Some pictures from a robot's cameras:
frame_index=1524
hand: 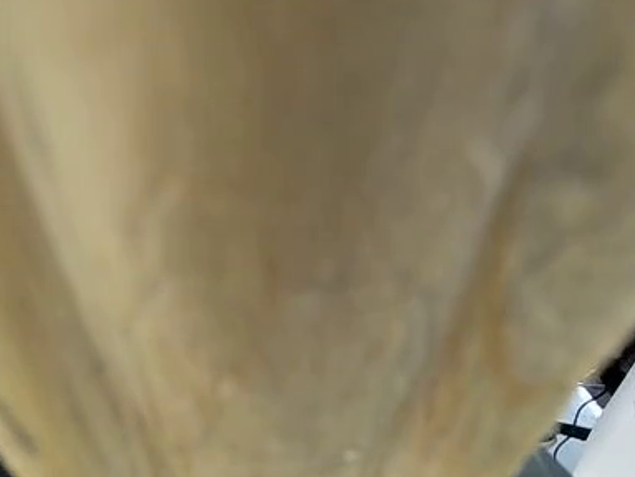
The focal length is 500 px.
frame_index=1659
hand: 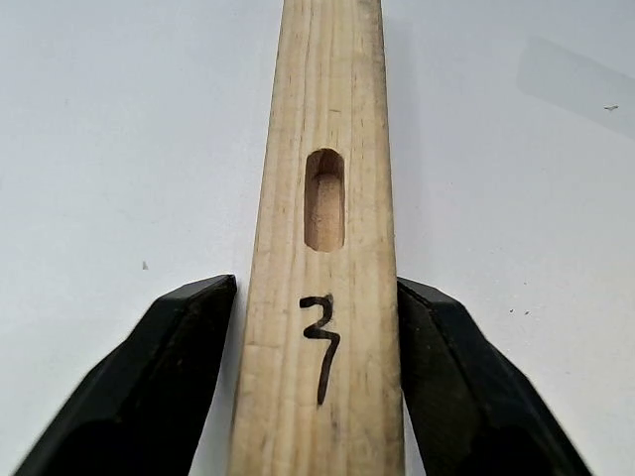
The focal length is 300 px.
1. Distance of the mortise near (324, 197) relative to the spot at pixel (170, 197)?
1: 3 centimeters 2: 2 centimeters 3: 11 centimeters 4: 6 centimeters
4: 6 centimeters
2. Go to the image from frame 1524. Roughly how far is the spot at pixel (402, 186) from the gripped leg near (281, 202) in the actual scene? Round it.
1 centimeter
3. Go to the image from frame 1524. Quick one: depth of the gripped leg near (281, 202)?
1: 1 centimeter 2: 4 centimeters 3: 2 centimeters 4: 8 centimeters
2: 4 centimeters
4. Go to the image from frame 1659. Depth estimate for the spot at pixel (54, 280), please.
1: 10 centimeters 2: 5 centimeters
1: 10 centimeters
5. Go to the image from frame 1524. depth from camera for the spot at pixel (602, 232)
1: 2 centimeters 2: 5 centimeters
2: 5 centimeters
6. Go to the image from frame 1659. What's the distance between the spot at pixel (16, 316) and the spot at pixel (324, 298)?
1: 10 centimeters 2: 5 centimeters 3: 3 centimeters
1: 10 centimeters
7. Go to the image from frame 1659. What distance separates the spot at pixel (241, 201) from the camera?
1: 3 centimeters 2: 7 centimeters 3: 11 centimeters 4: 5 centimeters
3: 11 centimeters
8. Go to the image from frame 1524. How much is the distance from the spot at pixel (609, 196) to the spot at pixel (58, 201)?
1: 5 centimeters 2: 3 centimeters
1: 5 centimeters
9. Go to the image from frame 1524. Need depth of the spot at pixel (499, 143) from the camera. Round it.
4 centimeters
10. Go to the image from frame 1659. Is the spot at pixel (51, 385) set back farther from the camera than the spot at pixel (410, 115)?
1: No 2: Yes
1: No
